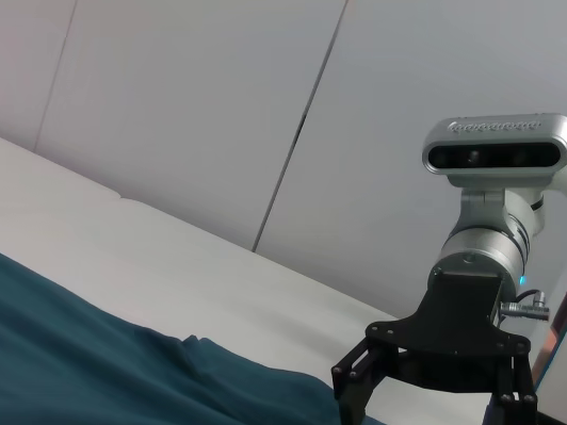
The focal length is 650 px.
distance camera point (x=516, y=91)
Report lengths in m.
0.828 m
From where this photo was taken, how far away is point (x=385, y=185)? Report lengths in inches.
34.6 in
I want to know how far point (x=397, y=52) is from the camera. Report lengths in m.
0.858 m
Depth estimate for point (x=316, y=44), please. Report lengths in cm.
88.0 cm
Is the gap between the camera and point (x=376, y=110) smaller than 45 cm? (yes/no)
no
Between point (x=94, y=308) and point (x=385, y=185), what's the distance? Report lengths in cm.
47.0 cm
